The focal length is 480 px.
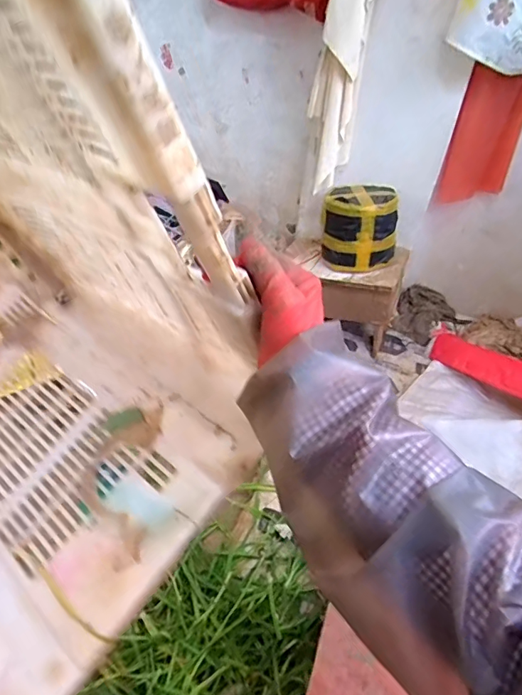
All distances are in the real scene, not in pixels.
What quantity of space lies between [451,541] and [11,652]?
40.4cm

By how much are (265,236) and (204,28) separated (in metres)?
0.837

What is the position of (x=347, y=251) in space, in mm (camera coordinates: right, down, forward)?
(281, -313, 1566)

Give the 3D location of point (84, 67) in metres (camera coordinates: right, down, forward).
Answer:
(-0.086, -0.136, 0.234)

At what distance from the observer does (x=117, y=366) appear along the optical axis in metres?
0.580

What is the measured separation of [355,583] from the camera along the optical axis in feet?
1.127

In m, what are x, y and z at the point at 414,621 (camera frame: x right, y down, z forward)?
(0.104, 0.186, 0.327)

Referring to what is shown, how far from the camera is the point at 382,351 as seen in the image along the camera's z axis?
1.753 m

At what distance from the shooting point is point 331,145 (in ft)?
5.228

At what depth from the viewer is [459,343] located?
1.665m

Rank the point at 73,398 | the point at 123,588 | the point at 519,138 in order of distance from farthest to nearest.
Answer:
1. the point at 519,138
2. the point at 73,398
3. the point at 123,588

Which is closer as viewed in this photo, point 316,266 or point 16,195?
point 16,195

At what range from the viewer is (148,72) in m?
0.233

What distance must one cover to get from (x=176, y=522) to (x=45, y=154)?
1.121 feet

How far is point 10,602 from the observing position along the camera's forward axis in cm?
46.9

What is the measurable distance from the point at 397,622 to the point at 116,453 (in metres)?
0.328

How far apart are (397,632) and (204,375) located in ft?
1.019

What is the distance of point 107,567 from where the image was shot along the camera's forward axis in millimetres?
458

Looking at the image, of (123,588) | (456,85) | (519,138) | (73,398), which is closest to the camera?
(123,588)

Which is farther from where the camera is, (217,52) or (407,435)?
(217,52)

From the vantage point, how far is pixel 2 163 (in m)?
0.451

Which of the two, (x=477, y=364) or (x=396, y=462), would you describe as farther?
(x=477, y=364)

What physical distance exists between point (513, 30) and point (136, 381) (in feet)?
4.916
